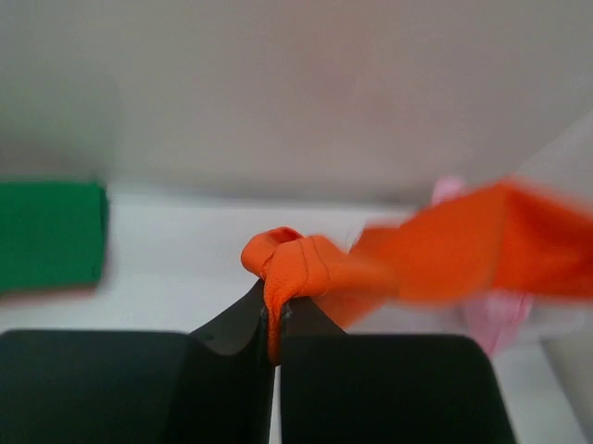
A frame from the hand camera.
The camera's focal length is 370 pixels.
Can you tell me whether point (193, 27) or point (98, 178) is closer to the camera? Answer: Point (193, 27)
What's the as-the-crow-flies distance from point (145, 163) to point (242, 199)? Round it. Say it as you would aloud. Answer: Nine inches
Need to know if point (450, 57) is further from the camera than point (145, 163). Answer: Nope
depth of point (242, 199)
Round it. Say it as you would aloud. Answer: Thirty-two inches
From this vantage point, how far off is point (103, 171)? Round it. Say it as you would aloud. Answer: Twenty-six inches
